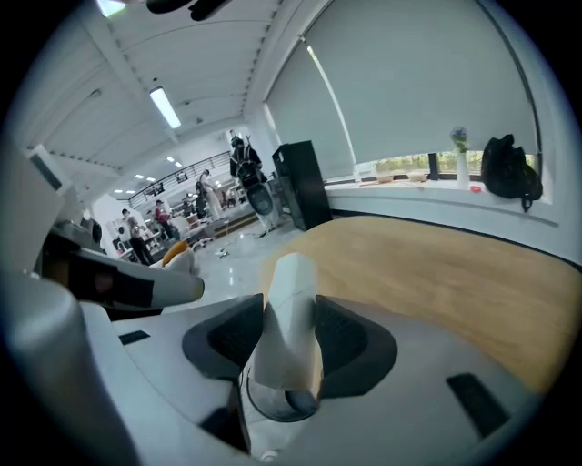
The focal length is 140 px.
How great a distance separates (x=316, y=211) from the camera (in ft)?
5.228

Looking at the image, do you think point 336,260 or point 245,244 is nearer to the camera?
point 336,260

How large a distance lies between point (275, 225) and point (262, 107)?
8.480 feet

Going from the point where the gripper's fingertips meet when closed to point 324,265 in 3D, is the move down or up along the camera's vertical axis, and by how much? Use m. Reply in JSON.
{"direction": "down", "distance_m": 0.034}

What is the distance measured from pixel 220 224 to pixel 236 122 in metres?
2.821

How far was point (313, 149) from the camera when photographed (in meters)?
1.418

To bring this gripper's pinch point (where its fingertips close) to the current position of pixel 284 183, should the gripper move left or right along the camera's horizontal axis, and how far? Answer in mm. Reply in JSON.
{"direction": "left", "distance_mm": 80}

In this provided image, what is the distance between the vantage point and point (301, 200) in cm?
149.6

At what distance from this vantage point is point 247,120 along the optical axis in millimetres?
3023

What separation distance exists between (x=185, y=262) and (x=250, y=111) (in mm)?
3523

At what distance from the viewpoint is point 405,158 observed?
0.951m

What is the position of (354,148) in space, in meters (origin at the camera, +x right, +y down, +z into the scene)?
(0.711, -0.932, 1.347)

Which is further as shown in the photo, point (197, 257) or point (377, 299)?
point (197, 257)

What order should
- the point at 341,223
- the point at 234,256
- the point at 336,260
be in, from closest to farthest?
the point at 336,260 < the point at 341,223 < the point at 234,256

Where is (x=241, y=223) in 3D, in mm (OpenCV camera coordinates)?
(-1208, -193, 3247)

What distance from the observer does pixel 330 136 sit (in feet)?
5.048

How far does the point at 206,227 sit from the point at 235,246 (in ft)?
6.933

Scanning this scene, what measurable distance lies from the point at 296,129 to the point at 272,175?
4.070 feet

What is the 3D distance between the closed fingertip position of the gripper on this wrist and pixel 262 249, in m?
1.604

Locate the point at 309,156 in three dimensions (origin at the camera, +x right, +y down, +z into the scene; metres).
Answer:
(0.205, -0.837, 1.419)

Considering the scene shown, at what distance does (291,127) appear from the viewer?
2103mm

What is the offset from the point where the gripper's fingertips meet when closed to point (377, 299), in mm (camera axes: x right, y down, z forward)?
(157, 66, 96)

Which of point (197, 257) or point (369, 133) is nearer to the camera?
point (369, 133)

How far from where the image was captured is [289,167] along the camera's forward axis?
1369 millimetres

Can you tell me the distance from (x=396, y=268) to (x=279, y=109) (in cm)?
301.2

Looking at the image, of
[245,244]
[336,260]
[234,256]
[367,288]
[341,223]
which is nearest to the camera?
[367,288]

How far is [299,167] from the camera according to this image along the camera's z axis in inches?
55.42
